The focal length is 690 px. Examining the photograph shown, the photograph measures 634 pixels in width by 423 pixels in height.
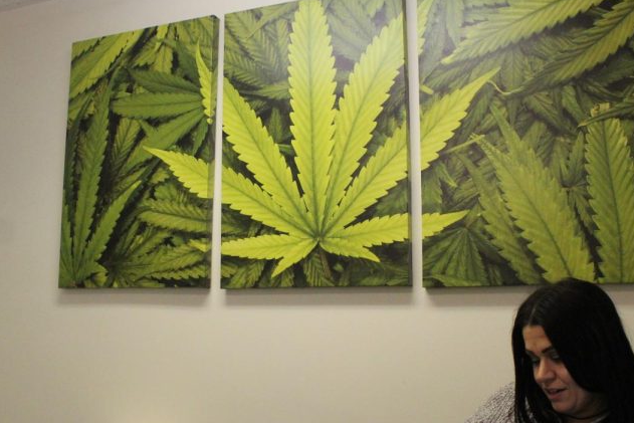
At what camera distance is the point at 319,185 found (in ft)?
8.30

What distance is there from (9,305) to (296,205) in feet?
4.86

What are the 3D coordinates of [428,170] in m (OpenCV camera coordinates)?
(0.38, -0.14, 2.40)

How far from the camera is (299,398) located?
8.26 feet

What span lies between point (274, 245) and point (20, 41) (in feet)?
5.66

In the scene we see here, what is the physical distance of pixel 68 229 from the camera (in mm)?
2940

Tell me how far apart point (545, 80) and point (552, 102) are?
0.08m

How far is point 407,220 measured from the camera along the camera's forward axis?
2401 mm

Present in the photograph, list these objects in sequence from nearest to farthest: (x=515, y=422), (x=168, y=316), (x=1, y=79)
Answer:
1. (x=515, y=422)
2. (x=168, y=316)
3. (x=1, y=79)

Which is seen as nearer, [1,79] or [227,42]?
[227,42]

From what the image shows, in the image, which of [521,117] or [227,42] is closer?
[521,117]

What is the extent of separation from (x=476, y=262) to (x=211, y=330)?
1.06 m

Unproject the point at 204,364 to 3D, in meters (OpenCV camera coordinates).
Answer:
(-0.44, 0.60, 2.69)

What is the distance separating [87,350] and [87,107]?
105 centimetres

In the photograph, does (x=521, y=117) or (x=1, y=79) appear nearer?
(x=521, y=117)

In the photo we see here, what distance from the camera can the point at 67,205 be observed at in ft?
9.70

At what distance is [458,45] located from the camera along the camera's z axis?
2418mm

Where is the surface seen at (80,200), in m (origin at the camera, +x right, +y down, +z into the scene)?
(-1.01, -0.05, 2.94)

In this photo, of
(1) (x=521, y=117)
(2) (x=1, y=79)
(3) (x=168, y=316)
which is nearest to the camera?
(1) (x=521, y=117)

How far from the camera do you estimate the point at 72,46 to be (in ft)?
10.2

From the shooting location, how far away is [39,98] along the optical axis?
3169 millimetres

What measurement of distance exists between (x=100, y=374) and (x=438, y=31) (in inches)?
75.2

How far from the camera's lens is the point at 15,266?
3100 millimetres
